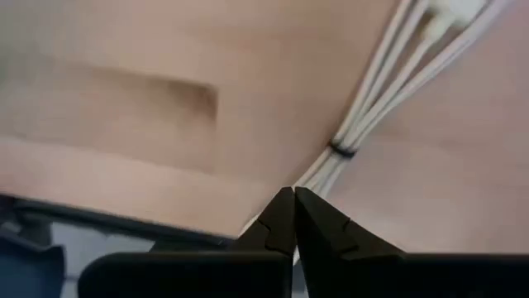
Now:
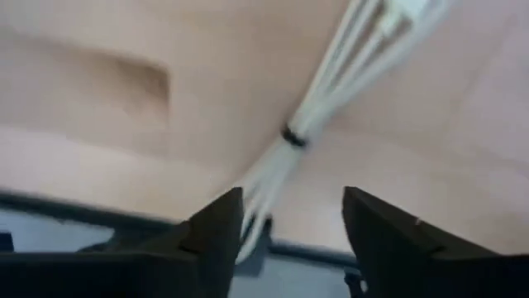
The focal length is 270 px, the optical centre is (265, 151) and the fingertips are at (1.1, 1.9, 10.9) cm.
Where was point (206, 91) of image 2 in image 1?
[251, 107]
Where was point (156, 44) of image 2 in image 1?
[205, 66]
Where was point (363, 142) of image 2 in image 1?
[410, 148]
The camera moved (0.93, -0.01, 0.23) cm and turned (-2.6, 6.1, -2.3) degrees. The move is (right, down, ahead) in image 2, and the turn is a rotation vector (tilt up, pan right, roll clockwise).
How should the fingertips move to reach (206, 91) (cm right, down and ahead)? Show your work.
In image 1: (251, 107)
Lens distortion: small
Without the rotation = (251, 107) rotated by (2.6, -6.1, 2.3) degrees = (224, 93)
Disparity in x = 224 − 206 = 18 px
Pixels from centre = 224 − 265 = -41 px
Depth = (focal length × move right − pixels from centre × move ahead) / disparity = (270 × 0.93 − (-41) × 0.23) / 18 = (251.1 − (-9.43)) / 18 = 260.53 / 18 = 14.5 cm
Right of the camera = (x − centre x) × depth / focal length = (206 − 265) × 14.5 / 270 = -3.2 cm
Down from the camera = (y − centre y) × depth / focal length = (91 − 151) × 14.5 / 270 = -3.2 cm
Offset = (right, down, depth) − fingertips = (-3.2, -3.2, 14.5) − (1.1, 1.9, 10.9) = (-4.3, -5.1, 3.6) cm
Between the fingers? no
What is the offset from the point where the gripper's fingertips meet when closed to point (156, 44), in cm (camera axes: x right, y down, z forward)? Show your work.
In image 1: (205, 66)
Lens distortion: small
Without the rotation = (205, 66) rotated by (2.6, -6.1, 2.3) degrees = (177, 46)
Disparity in x = 177 − 156 = 21 px
Pixels from centre = 177 − 265 = -88 px
Depth = (focal length × move right − pixels from centre × move ahead) / disparity = (270 × 0.93 − (-88) × 0.23) / 21 = (251.1 − (-20.24)) / 21 = 271.34 / 21 = 12.9 cm
Right of the camera = (x − centre x) × depth / focal length = (156 − 265) × 12.9 / 270 = -5.2 cm
Down from the camera = (y − centre y) × depth / focal length = (44 − 151) × 12.9 / 270 = -5.1 cm
Offset = (right, down, depth) − fingertips = (-5.2, -5.1, 12.9) − (1.1, 1.9, 10.9) = (-6.3, -7.0, 2.0) cm
Between the fingers? no
